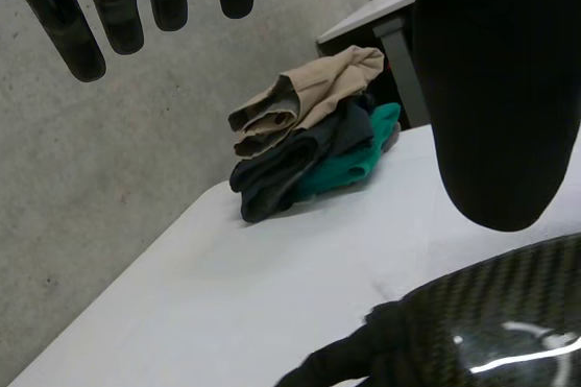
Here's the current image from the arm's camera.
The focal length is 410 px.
distance from camera to the cloth located at (306,93)?
21.9 inches
Can I get the width of the cloth located at (306,93)?
3.1 inches
What is the real-world size of the cloth located at (306,93) at its longest?
10.3 inches
